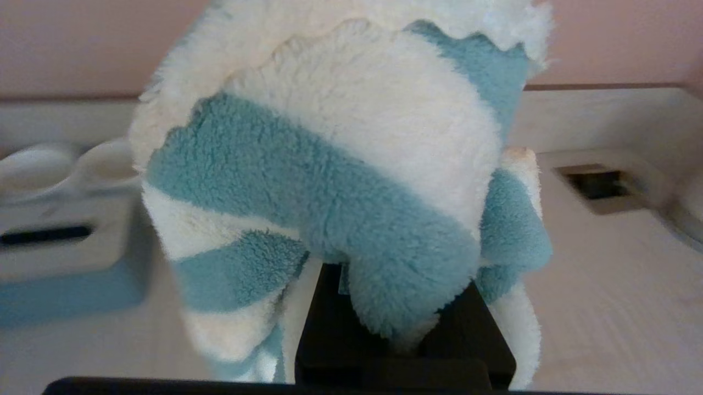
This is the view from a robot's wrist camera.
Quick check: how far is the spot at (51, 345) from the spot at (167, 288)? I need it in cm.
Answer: 12.2
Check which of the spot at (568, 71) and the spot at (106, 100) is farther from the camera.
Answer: spot at (568, 71)
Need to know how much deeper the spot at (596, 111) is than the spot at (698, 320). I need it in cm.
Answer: 18.1
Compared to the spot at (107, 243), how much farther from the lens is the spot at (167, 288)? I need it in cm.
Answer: 6.2
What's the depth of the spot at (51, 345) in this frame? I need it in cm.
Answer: 38.0
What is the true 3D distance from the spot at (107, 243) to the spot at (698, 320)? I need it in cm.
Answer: 78.3
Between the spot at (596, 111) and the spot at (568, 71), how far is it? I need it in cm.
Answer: 13.6
